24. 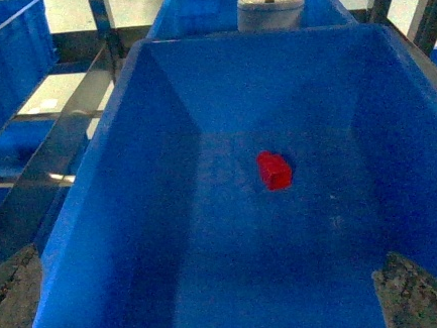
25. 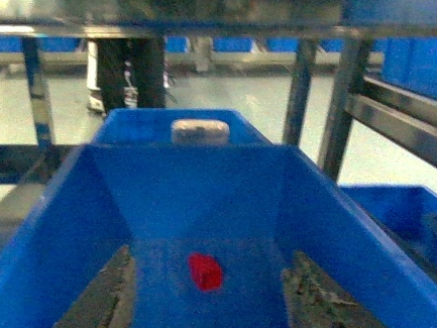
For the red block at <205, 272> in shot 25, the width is 4.8 cm.
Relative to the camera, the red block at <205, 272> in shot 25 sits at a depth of 57.4 cm.
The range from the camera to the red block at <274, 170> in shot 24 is 57.1 cm.
